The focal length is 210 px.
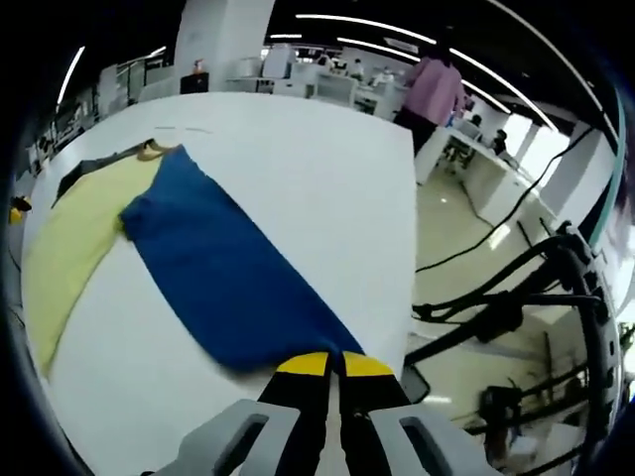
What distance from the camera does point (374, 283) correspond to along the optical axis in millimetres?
191

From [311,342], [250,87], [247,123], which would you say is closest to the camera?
[311,342]

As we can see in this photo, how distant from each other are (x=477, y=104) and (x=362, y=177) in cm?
413.7

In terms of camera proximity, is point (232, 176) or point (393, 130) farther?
point (393, 130)

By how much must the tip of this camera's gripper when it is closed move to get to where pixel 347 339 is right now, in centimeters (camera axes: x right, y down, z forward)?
(0.1, 0.0, 0.0)

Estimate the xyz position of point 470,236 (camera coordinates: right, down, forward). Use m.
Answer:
(1.445, -0.175, 1.777)

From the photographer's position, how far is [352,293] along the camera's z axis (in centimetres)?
17.9

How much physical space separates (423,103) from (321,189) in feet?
6.453

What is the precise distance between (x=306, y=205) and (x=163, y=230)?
16.3 cm

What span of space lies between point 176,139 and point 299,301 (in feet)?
1.548

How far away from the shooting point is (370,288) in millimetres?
186

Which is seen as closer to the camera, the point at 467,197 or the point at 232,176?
the point at 232,176

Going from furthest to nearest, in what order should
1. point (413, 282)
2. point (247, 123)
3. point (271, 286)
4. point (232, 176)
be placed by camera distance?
point (247, 123) → point (232, 176) → point (413, 282) → point (271, 286)

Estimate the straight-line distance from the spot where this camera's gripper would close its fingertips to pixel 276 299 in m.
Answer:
0.054

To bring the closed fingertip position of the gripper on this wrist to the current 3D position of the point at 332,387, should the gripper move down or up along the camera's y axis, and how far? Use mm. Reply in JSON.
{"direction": "down", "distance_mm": 30}

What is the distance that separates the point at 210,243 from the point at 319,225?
0.114 meters

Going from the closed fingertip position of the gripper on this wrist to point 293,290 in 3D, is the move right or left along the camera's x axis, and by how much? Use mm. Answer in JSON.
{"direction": "left", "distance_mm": 37}

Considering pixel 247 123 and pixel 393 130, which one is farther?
pixel 393 130

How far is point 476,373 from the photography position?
86.9cm

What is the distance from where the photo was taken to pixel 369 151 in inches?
16.10

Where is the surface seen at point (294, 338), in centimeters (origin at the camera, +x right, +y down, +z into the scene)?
(-2.1, 5.3, 12.3)

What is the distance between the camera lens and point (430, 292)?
1.254m

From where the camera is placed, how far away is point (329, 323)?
13.4cm

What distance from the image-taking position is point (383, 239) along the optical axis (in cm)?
23.2

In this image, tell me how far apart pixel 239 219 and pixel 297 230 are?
6.0 centimetres

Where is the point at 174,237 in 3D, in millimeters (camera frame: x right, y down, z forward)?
(-144, -15, 158)

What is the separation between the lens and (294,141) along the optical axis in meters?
0.372
